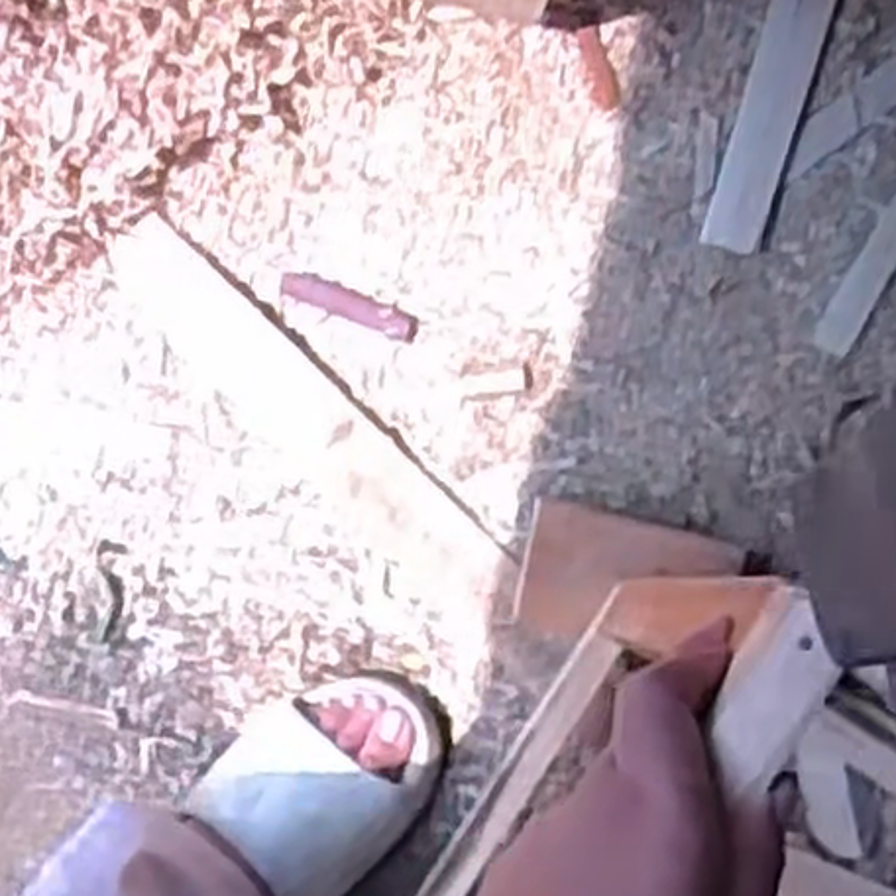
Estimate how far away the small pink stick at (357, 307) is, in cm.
104.6
